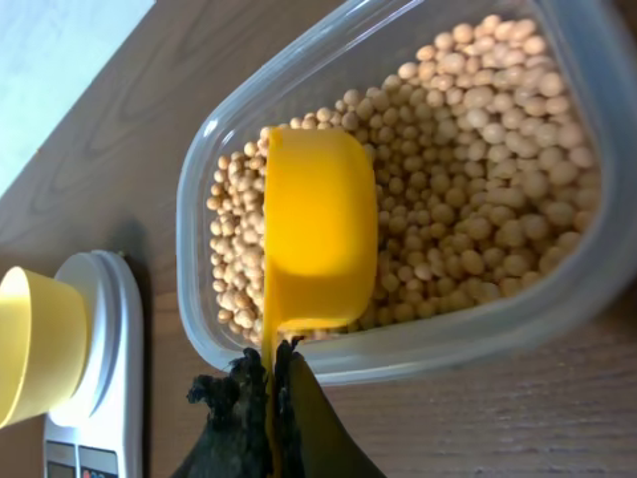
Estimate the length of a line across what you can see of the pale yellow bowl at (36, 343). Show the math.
Physical size ≈ 9.9 cm
Opposite edges: (21, 420), (49, 279)
Size in pixels = √((49 − 21)² + (420 − 279)²) = 144 px
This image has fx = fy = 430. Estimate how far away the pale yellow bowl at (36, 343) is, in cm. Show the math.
Depth = focal length × physical size / size in pixels = 430 × 9.9 / 144 = 29.6 cm
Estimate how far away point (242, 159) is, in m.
0.198
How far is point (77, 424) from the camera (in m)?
0.339
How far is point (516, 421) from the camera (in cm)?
15.1
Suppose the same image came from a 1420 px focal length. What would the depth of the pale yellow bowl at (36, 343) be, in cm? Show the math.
Depth = focal length × physical size / size in pixels = 1420 × 9.9 / 144 = 97.6 cm
